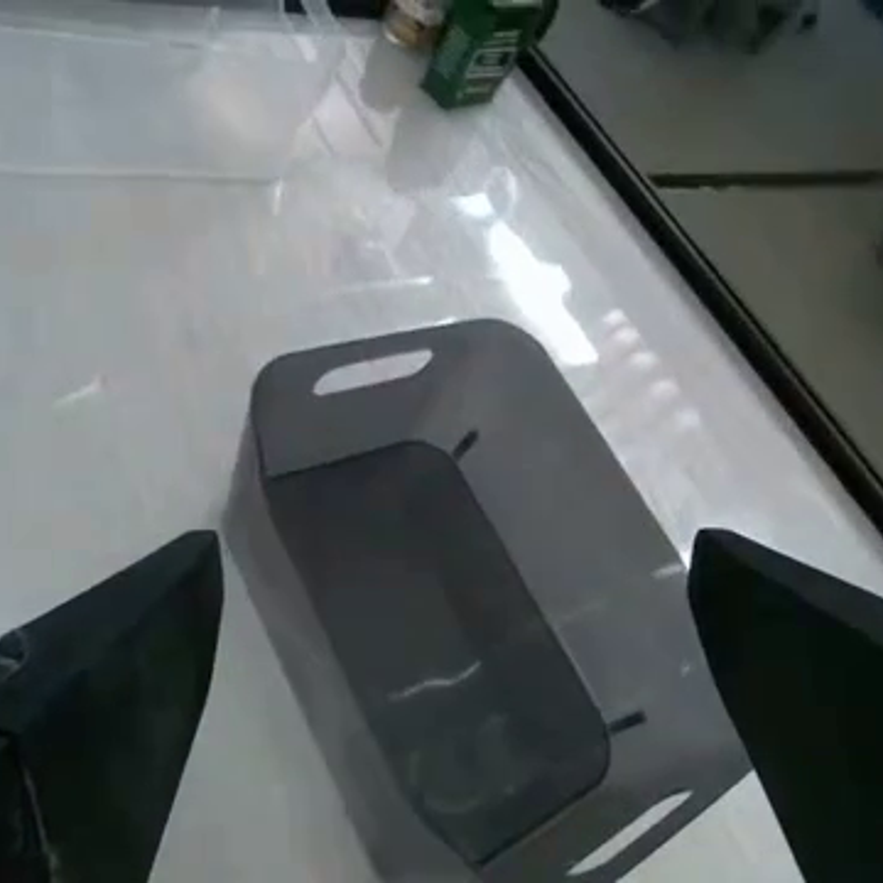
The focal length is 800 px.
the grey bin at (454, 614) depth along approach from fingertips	21 centimeters
